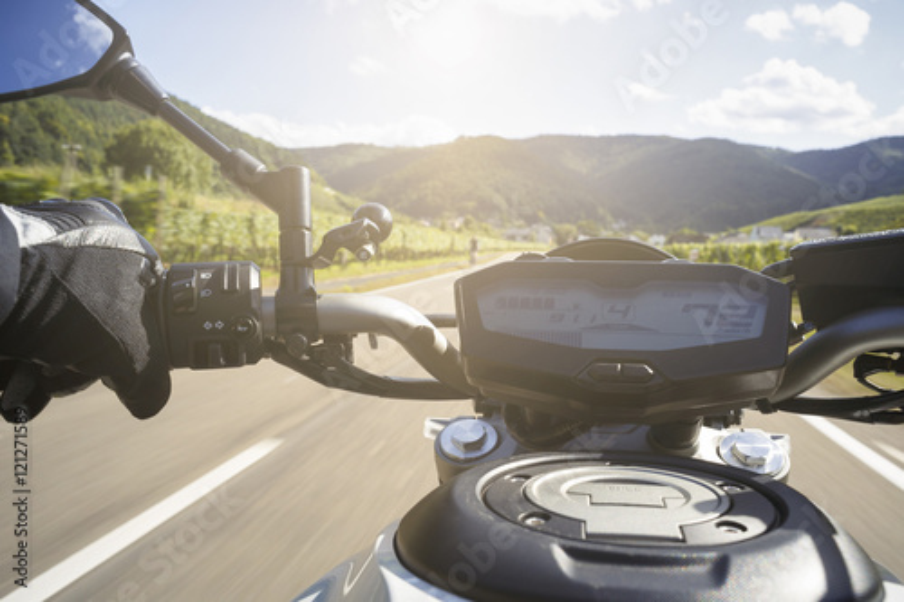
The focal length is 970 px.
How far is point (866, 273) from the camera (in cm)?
55.1
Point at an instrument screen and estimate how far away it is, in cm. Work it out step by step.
Position in the image: (622, 315)
Endpoints: (478, 304), (763, 319)
Size in the image = sqrt((763 - 478)^2 + (319 - 304)^2) = 285 px
True size: about 14.4 cm
Depth = focal length * true size / size in the image = 970 * 14.4 / 285 = 49.0 cm
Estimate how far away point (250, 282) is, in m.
0.552
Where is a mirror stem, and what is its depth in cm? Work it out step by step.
Position in the image: (248, 178)
Endpoints: (129, 55), (317, 333)
Size in the image = sqrt((317 - 129)^2 + (333 - 55)^2) = 336 px
True size: about 19.1 cm
Depth = focal length * true size / size in the image = 970 * 19.1 / 336 = 55.1 cm
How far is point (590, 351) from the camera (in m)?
0.486
